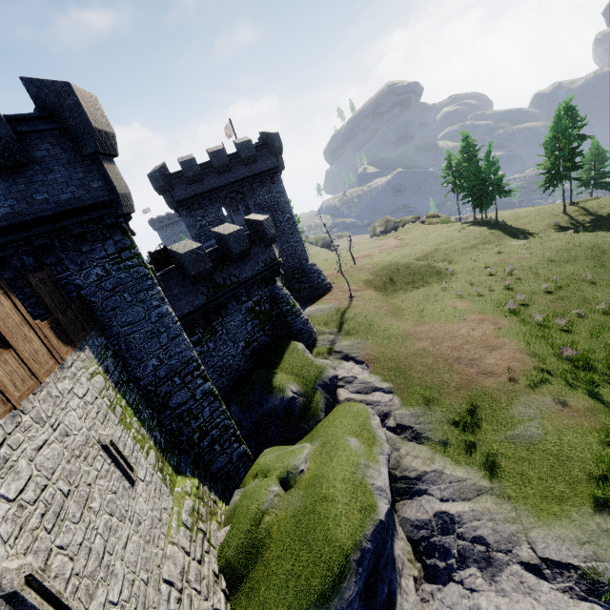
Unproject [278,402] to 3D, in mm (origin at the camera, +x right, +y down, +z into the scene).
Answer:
(-1476, 5500, 17172)

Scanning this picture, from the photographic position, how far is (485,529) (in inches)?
398

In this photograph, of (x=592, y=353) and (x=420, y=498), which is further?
(x=592, y=353)

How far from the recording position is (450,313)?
22.2m

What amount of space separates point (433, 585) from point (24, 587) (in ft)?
37.7

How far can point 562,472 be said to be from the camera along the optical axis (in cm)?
1028

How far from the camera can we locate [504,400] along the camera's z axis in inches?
537

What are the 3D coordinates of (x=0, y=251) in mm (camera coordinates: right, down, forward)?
(-8128, -1437, 8141)

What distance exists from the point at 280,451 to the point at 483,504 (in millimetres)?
8474

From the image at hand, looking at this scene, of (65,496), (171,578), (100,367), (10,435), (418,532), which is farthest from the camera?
(418,532)

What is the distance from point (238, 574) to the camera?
370 inches

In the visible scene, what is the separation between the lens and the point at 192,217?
2731 centimetres

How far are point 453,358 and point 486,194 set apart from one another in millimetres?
39254

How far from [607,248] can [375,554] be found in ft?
107

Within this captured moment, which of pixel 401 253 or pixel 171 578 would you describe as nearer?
pixel 171 578

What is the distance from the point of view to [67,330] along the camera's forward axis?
8.09 m

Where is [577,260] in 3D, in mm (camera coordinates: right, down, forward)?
(23545, -3835, 26391)

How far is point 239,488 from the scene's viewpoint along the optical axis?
42.4 feet

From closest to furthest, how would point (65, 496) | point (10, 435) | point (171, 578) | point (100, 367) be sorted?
point (10, 435)
point (65, 496)
point (171, 578)
point (100, 367)

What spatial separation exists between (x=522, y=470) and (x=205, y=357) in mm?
15977

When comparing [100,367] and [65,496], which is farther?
[100,367]

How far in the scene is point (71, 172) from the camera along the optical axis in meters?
9.09

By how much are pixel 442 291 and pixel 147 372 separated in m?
24.2
